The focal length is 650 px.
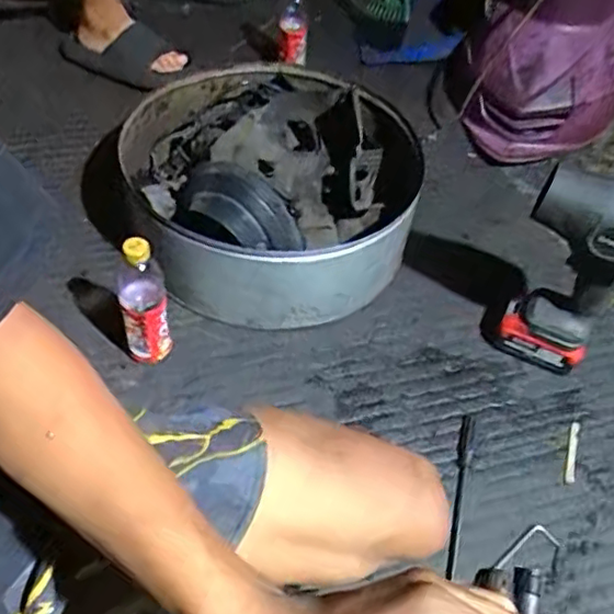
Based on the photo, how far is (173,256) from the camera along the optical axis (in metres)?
0.899

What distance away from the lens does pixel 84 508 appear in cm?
32.6

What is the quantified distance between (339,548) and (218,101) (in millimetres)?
779

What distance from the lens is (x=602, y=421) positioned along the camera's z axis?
2.765 feet

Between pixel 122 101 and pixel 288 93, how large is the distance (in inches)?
17.05

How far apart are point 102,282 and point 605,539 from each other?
706 millimetres

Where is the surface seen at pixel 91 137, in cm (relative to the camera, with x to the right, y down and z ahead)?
(-43.7, -34.4, 131.0)

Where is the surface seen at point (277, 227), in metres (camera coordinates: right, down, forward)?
(-0.035, -0.097, 0.786)

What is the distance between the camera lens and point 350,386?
0.856 metres

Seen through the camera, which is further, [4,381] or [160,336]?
[160,336]

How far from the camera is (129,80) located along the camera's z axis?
1.258 m

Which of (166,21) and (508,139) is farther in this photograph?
(166,21)

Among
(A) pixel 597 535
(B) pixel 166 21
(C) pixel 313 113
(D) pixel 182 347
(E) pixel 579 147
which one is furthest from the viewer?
(B) pixel 166 21

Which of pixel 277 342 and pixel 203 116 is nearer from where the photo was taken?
pixel 277 342

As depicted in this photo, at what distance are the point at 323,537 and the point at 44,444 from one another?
259 millimetres

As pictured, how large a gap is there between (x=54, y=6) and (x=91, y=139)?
249 millimetres

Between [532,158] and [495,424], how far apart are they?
1.802 feet

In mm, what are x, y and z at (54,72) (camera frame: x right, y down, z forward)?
(-493, -457, 1261)

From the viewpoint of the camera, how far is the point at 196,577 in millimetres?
297

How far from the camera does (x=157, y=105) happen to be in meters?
1.059

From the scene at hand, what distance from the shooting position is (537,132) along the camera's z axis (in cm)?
111.7

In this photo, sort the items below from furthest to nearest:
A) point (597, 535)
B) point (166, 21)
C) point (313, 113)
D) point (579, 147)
point (166, 21), point (579, 147), point (313, 113), point (597, 535)

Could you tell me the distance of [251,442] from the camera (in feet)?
1.655
